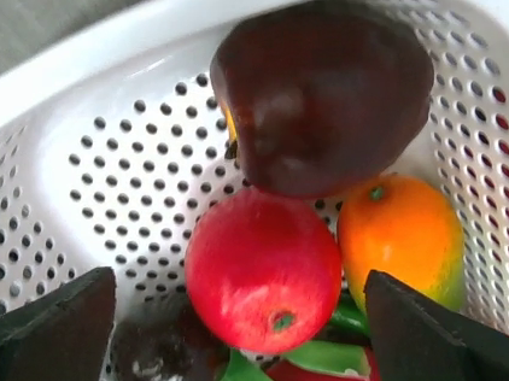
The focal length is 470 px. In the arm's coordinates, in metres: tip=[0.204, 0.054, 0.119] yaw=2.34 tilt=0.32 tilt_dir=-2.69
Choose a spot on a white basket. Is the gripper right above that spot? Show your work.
White basket: pixel (40, 174)
Spot straight below the gripper: (219, 146)
Offset right in the picture ≈ -0.090 m
Offset up in the picture ≈ -0.011 m
Picture right, in the arm's axes = (cos(yaw), sin(yaw)) = (cos(2.34), sin(2.34)) = (-0.696, 0.718)
Picture up, in the arm's axes = (-sin(yaw), cos(yaw)) = (-0.718, -0.696)
Move = offset right × picture right + offset up × picture up = -0.090 × (-0.696, 0.718) + (-0.011) × (-0.718, -0.696) = (0.071, -0.057) m
New position = tip + move = (0.204, 0.054) + (0.071, -0.057) = (0.275, -0.003) m
Distance to move = √(0.071² + (-0.057)²) = 0.091 m
Lined up (within 0.02 m)? 0.091 ≥ 0.02, so no
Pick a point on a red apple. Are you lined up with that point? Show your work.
Red apple: pixel (263, 270)
Spot straight below the gripper: (219, 146)
Offset right in the picture ≈ 0.014 m
Offset up in the picture ≈ -0.034 m
Picture right, in the arm's axes = (cos(yaw), sin(yaw)) = (cos(2.34), sin(2.34)) = (-0.696, 0.718)
Picture up, in the arm's axes = (-sin(yaw), cos(yaw)) = (-0.718, -0.696)
Move = offset right × picture right + offset up × picture up = 0.014 × (-0.696, 0.718) + (-0.034) × (-0.718, -0.696) = (0.015, 0.034) m
New position = tip + move = (0.204, 0.054) + (0.015, 0.034) = (0.219, 0.088) m
Distance to move = √(0.015² + 0.034²) = 0.037 m
Lined up (within 0.02 m)? 0.037 ≥ 0.02, so no
